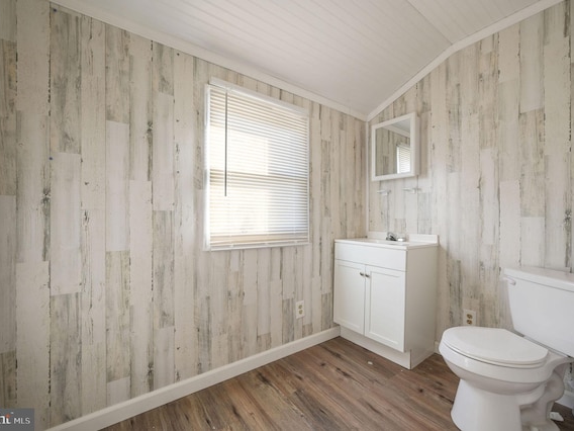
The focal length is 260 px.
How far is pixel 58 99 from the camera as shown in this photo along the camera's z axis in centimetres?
131

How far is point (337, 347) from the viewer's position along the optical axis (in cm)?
228

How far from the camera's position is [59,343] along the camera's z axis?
131 centimetres

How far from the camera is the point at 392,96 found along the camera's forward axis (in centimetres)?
248

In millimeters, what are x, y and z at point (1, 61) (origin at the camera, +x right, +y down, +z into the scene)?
(-1280, -691, 1190)

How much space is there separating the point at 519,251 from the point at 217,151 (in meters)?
2.16

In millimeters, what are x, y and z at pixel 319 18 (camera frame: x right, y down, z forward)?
(209, -1244, 1671)

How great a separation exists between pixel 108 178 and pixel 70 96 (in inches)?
16.9

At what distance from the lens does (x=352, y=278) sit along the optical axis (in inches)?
89.3

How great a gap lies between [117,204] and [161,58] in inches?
35.6

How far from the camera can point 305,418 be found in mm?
1476

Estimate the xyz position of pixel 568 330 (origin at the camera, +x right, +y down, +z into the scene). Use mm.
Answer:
(1371, 559, 1280)

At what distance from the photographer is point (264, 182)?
202 centimetres

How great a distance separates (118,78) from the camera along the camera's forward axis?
1.45 m

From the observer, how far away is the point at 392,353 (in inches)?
80.9

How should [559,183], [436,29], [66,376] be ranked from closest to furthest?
[66,376]
[559,183]
[436,29]

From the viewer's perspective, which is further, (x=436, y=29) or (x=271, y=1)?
(x=436, y=29)

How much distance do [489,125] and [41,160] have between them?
2.75m

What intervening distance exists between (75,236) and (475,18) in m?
2.87

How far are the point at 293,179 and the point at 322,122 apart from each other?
0.63 metres

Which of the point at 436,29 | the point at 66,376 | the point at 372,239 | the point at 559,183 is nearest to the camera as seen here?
the point at 66,376

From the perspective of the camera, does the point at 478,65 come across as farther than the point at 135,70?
Yes

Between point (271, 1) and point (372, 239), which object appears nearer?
point (271, 1)
